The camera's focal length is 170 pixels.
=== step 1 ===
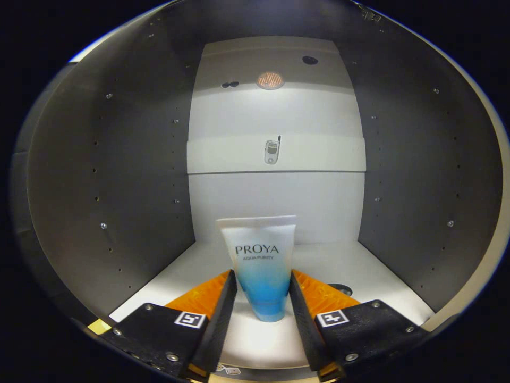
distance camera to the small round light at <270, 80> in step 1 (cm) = 29.2
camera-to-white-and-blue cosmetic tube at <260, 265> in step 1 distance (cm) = 10.2
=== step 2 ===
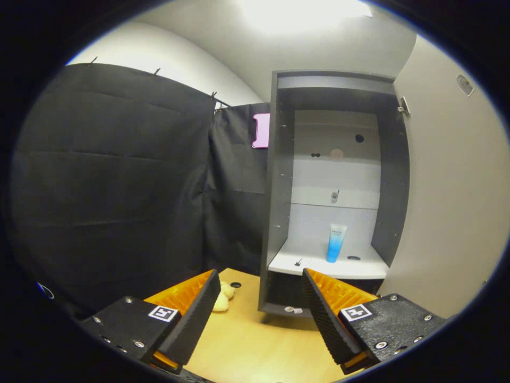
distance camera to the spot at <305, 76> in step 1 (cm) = 28.1
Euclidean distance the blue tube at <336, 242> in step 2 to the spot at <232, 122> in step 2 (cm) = 99.3
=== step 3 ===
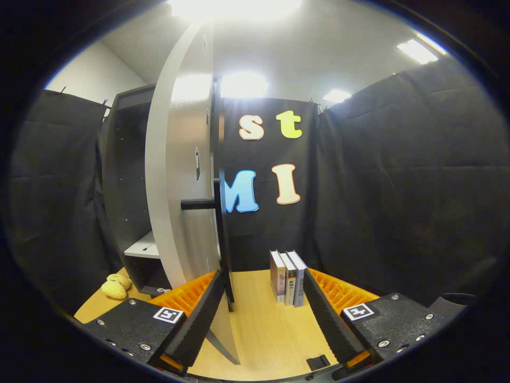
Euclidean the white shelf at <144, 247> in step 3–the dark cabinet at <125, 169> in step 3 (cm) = 31.9
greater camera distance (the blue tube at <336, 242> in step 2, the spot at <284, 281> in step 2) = spot at <284, 281> in step 2
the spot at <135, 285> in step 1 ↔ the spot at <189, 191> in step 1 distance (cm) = 22.6
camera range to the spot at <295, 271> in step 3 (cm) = 49.5
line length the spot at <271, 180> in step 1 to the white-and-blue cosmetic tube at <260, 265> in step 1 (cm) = 22.3
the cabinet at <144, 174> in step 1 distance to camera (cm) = 20.0
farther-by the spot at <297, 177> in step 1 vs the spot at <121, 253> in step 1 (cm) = 16.1
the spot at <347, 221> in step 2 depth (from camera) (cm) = 59.0
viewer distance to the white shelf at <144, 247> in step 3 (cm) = 47.6
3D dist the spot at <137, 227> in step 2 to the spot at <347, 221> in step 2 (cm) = 95.4
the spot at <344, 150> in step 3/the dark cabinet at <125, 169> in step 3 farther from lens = spot at <344, 150> in step 3
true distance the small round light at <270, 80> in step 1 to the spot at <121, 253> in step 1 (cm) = 41.3
